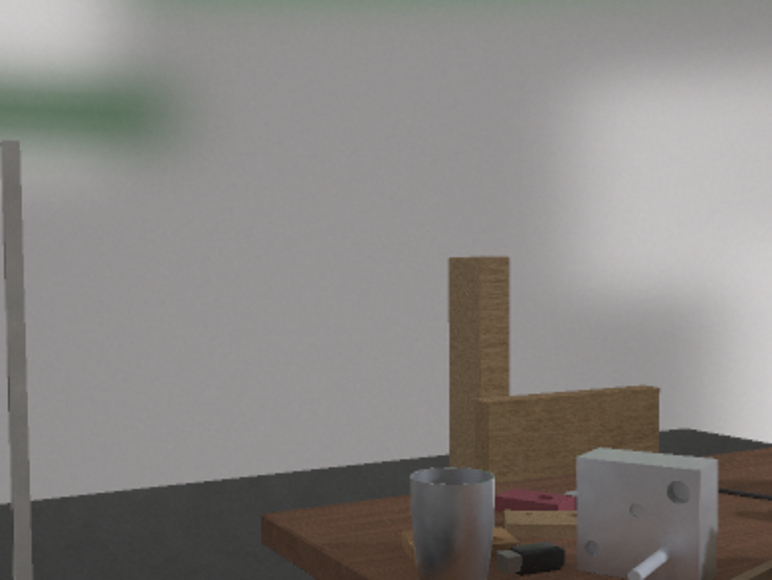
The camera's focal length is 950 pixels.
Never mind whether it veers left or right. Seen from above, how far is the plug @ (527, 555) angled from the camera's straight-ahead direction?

66°

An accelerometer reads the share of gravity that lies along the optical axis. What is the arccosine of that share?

89°

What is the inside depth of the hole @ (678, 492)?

0.6 inches

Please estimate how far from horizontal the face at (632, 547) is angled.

90°

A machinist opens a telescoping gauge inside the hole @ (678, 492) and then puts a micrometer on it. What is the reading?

0.7 inches

